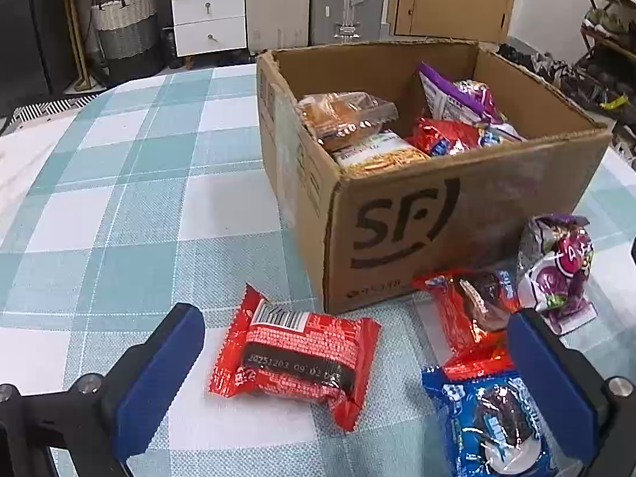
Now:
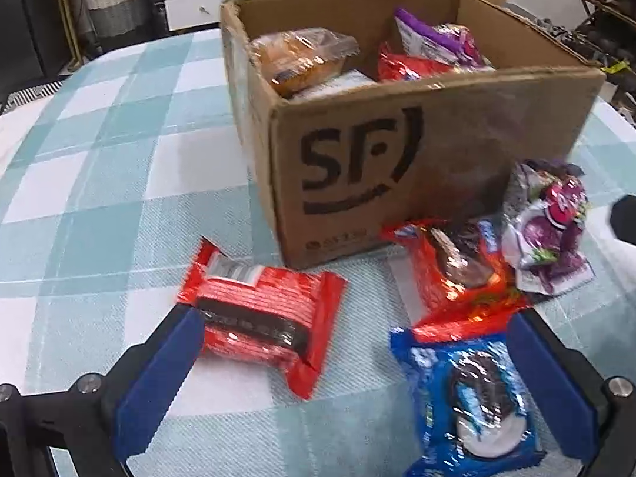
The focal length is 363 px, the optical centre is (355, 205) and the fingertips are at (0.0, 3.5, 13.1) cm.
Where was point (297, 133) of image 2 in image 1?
[356, 203]
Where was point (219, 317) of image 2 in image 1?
[271, 361]
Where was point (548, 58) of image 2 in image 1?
[562, 121]
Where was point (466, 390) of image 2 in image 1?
[491, 419]
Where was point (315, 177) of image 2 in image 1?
[365, 238]
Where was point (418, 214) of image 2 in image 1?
[444, 265]
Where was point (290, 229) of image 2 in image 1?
[335, 281]
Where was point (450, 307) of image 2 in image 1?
[475, 348]
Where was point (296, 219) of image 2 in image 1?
[342, 273]
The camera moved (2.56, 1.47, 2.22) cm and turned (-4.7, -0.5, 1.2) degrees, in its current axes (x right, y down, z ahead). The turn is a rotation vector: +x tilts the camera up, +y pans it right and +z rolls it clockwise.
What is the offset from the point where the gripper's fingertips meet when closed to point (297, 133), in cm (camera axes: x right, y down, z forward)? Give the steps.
Same point in image 1: (356, 203)
Lens distortion: small
Corrected for the turn = (356, 203) rotated by (4.7, 0.5, -1.2) degrees = (359, 173)
Parallax in x = 359 − 297 = 62 px
Pixels from centre = 359 − 355 = 4 px
Depth = (focal length × move right − pixels from centre × move ahead) ÷ parallax = (363 × 2.56 − 4 × 2.22) ÷ 62 = (929.28 − 8.88) ÷ 62 = 920.4 ÷ 62 = 14.8 cm
Right of the camera = (x − centre x) × depth ÷ focal length = (297 − 355) × 14.8 ÷ 363 = -2.4 cm
Down from the camera = (y − centre y) × depth ÷ focal length = (133 − 205) × 14.8 ÷ 363 = -2.9 cm
Offset = (right, down, depth) − fingertips = (-2.4, -2.9, 14.8) − (0.0, 3.5, 13.1) = (-2.4, -6.4, 1.7) cm
Between the fingers? no
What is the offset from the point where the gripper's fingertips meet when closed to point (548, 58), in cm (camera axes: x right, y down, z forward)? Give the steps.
Same point in image 1: (562, 121)
Lens distortion: too large to triangulate
Depth ≈ 25.1 cm
Right of the camera ≈ 16.0 cm
Down from the camera ≈ -12.2 cm
Offset = (right, down, depth) − fingertips = (16.0, -12.2, 25.1) − (0.0, 3.5, 13.1) = (16.0, -15.7, 12.0) cm
Between the fingers? no
